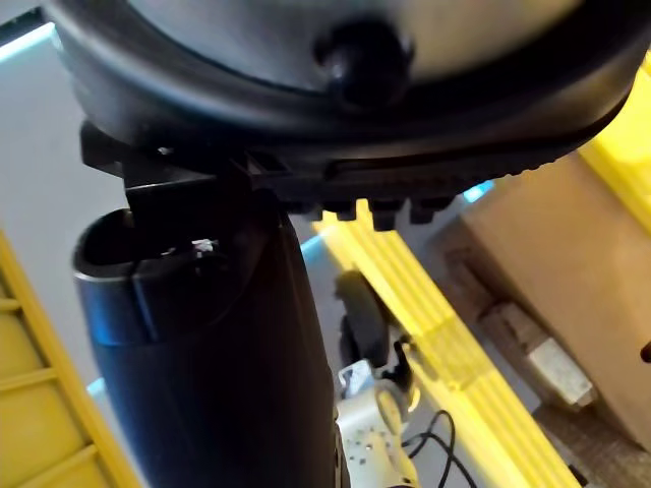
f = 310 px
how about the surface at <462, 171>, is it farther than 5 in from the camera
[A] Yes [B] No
B
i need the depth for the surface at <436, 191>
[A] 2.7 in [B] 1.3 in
A
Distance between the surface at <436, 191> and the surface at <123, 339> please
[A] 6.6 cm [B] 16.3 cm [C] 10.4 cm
A
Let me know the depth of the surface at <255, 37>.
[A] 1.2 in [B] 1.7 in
B
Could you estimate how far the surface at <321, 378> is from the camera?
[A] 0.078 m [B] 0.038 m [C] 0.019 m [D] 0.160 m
A
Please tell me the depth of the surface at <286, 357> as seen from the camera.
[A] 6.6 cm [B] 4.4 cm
A
